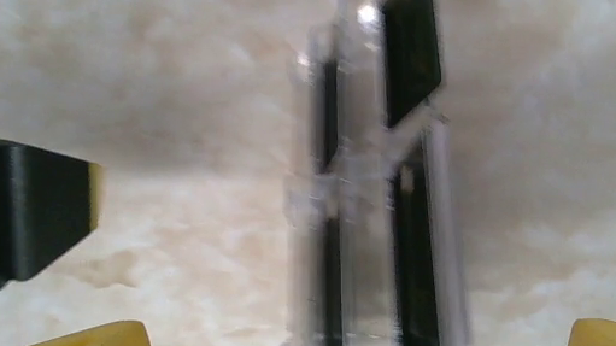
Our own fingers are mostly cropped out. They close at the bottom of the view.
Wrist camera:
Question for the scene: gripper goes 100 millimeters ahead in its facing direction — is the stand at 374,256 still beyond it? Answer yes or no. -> Yes
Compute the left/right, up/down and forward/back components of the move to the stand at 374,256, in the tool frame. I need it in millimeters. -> right: 11 / down: 106 / forward: 170
